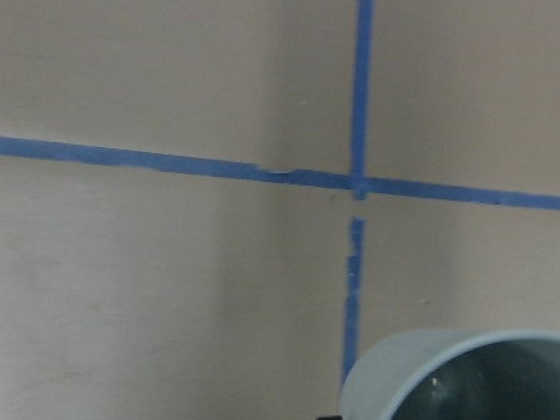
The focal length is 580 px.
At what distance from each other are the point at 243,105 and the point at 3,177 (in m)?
0.139

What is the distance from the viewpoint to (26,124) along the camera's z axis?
323 millimetres

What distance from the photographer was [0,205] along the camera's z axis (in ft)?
1.049

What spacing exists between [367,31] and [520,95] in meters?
0.115

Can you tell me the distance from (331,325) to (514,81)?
0.205 m

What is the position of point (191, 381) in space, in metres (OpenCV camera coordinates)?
(-0.052, 0.102, 0.339)

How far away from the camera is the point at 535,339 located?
148 millimetres

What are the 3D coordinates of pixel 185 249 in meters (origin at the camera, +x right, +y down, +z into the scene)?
(-0.055, 0.023, 0.340)

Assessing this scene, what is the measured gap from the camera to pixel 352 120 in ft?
1.193

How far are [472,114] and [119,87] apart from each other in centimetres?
22.2

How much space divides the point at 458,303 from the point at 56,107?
27.3 cm

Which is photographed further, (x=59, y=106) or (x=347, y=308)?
(x=347, y=308)

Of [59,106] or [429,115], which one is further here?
[429,115]

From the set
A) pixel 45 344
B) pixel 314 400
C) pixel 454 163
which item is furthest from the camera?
pixel 454 163

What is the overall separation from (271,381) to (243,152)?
5.53 inches

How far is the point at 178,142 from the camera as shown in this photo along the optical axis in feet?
1.117

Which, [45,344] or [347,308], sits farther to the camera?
[347,308]

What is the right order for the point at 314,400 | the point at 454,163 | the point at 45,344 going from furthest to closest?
the point at 454,163
the point at 314,400
the point at 45,344

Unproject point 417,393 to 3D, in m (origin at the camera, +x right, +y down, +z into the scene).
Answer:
(0.051, 0.068, 0.210)

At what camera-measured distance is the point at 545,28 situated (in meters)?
0.395

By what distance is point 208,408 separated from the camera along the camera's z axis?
1.120 ft

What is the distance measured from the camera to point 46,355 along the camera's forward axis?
1.060 feet

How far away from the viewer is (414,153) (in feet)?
1.221
